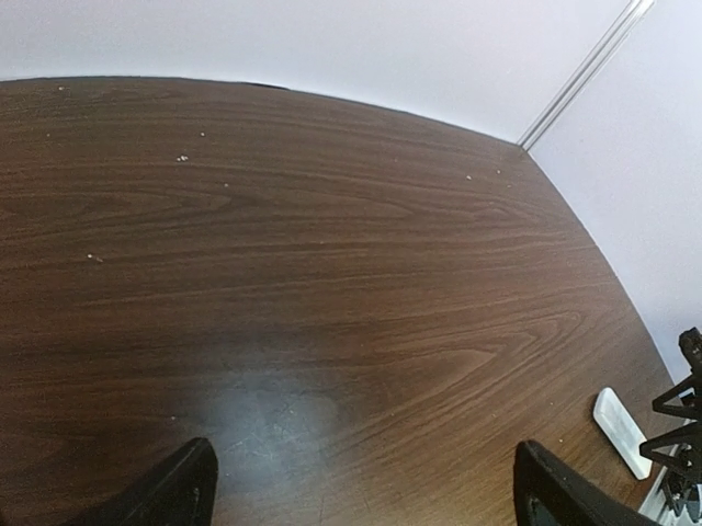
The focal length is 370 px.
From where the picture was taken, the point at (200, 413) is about 8 in away.
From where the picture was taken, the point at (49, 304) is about 8 in away.
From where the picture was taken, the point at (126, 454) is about 7 in away.
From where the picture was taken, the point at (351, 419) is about 10 in away.
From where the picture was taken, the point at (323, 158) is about 16 in away.
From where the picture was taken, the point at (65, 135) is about 11 in away.
